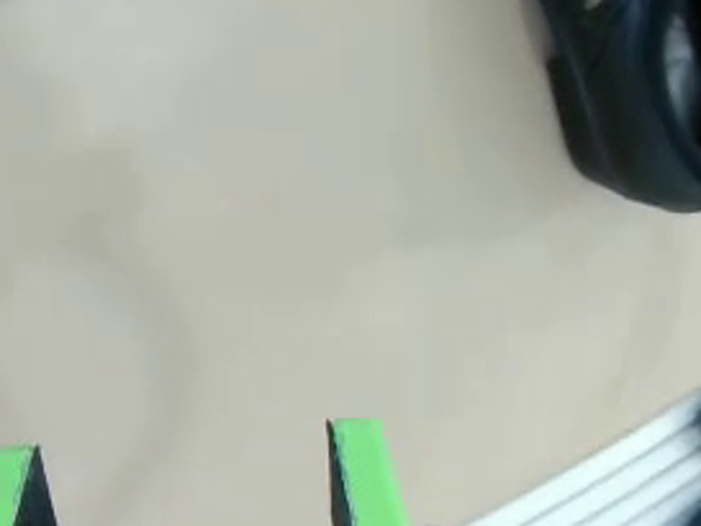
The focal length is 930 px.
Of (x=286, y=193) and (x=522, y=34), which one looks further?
(x=522, y=34)

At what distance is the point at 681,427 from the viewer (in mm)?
747

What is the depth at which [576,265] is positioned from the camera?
46.6 centimetres

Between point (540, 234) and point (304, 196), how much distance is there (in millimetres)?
128

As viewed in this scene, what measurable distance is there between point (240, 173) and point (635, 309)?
0.241 m

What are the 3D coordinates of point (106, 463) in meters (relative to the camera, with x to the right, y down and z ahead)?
(-0.103, 0.087, 0.385)

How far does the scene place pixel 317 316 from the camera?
409mm

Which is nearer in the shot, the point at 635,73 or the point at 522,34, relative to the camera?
the point at 635,73

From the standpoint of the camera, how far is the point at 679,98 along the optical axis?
37.6 centimetres

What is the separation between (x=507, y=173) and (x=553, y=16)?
0.077 m

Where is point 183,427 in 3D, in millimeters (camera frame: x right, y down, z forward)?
(-71, 72, 396)

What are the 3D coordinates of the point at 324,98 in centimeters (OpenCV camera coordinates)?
(-1.0, -6.8, 38.3)

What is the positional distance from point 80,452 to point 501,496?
0.753 ft

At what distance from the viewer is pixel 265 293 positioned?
1.297 ft

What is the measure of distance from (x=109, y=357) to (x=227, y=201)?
0.266 ft

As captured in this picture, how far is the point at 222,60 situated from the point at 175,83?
2.1 cm

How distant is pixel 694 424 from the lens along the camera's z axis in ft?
2.472

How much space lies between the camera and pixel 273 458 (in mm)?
420

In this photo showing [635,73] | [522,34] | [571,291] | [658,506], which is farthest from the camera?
[658,506]

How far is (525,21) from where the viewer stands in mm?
416

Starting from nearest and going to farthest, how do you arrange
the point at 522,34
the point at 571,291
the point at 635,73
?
the point at 635,73
the point at 522,34
the point at 571,291

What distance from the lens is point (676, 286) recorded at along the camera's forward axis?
504mm
